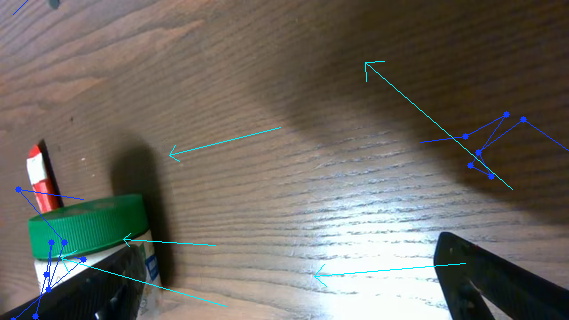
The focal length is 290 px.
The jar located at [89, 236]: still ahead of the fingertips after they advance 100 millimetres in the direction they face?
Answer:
no
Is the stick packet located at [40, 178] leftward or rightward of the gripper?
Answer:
left
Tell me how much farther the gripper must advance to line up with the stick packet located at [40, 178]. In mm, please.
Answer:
approx. 168 millimetres
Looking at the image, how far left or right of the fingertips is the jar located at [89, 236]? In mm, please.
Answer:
left: 114 millimetres
